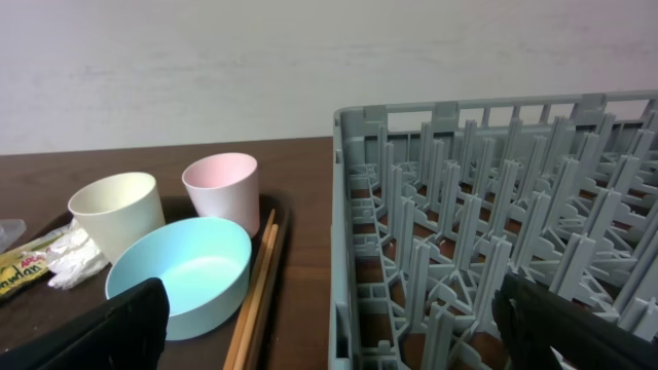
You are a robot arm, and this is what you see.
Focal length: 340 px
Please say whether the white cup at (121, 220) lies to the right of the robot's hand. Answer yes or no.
no

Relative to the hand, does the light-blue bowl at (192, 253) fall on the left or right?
left

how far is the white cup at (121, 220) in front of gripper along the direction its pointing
roughly 7.3 inches

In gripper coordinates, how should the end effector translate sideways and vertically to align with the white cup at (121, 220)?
7.3 inches left, 3.3 inches down

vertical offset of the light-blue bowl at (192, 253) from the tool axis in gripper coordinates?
5.2 inches down

